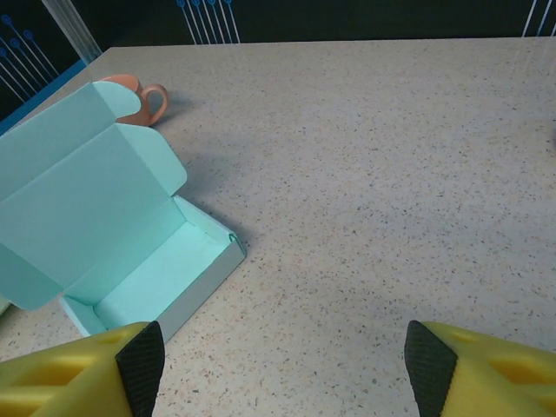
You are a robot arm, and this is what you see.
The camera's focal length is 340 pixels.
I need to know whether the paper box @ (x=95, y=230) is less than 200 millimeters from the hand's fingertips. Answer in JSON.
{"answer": false}

